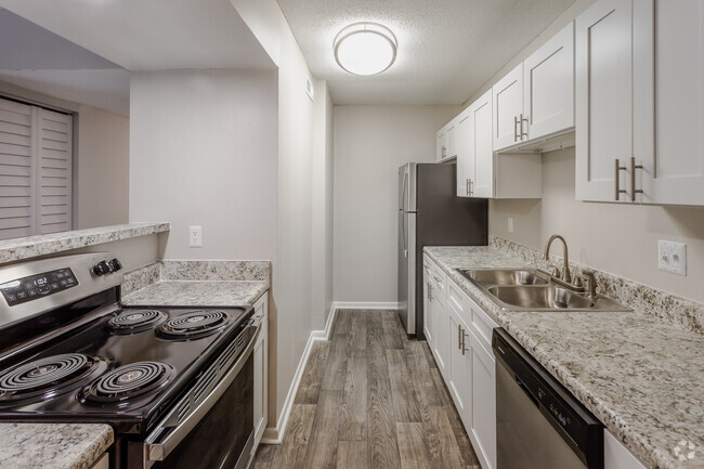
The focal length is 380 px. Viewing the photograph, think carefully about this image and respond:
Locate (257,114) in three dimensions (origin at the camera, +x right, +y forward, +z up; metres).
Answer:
(-0.52, 2.10, 0.66)

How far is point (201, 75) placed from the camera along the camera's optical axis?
2.11 metres

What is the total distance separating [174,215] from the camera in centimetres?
215

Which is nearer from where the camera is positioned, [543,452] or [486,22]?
[543,452]

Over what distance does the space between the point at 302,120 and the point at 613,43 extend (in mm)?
2112

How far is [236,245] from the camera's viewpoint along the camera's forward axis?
214cm

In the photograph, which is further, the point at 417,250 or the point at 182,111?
the point at 417,250

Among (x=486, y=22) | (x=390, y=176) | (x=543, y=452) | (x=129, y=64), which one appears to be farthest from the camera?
(x=390, y=176)

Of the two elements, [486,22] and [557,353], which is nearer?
[557,353]

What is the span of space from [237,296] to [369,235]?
3.03 m

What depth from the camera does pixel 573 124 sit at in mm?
1580

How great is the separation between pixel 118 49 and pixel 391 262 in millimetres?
3573

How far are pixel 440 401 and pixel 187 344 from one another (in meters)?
1.92

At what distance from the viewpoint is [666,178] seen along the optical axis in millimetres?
1085

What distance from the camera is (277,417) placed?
220 centimetres

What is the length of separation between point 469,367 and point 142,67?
2411 mm

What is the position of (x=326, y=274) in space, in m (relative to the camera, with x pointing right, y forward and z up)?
(-0.26, 3.93, -0.41)

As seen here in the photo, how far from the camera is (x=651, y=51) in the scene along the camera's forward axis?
3.72 ft

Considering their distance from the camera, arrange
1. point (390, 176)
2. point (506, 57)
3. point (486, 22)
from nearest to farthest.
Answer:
1. point (486, 22)
2. point (506, 57)
3. point (390, 176)

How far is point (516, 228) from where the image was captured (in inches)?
121

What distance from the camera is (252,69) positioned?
2.10 meters

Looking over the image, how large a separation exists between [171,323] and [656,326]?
6.08ft

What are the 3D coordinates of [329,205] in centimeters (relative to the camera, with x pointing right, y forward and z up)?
(-25, 421, 32)
